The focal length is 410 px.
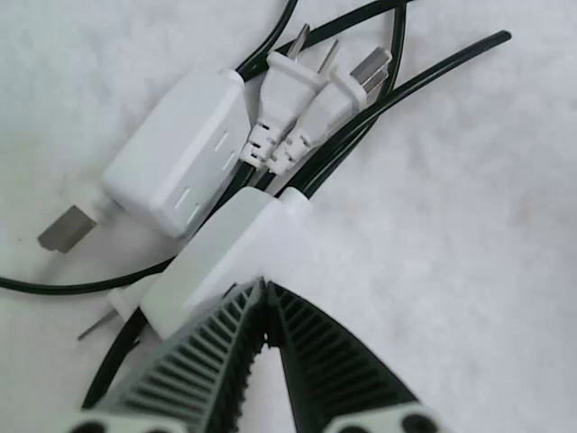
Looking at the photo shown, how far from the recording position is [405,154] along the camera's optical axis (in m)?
0.143

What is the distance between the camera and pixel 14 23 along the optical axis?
0.534 ft

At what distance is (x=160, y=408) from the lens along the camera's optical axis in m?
0.076

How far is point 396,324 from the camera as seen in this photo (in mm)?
133

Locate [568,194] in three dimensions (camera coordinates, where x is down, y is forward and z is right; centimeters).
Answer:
(-0.8, 13.7, 9.4)

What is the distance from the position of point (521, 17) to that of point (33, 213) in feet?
0.627

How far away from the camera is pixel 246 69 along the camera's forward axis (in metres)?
0.148

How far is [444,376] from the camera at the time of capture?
13.0cm

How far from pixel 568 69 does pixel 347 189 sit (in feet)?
0.294

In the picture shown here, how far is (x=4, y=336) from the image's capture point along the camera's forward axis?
0.465 feet

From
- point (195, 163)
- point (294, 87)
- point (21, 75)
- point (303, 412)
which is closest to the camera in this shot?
point (303, 412)

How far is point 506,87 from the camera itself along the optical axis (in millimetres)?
144

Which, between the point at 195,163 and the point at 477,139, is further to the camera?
the point at 477,139

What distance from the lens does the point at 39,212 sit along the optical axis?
0.149m

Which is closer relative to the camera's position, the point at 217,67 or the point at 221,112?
the point at 221,112

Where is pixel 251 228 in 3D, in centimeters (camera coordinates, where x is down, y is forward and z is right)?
(0.3, 11.0, -1.0)

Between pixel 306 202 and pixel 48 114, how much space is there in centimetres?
10.8

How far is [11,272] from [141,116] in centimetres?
7.2

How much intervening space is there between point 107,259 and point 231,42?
9.1 cm

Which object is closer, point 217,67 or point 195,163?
point 195,163

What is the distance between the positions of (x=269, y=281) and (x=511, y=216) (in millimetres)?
84

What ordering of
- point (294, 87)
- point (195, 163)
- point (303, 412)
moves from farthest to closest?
point (294, 87), point (195, 163), point (303, 412)

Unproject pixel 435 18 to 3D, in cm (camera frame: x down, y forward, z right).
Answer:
(-7.3, 15.0, 5.4)
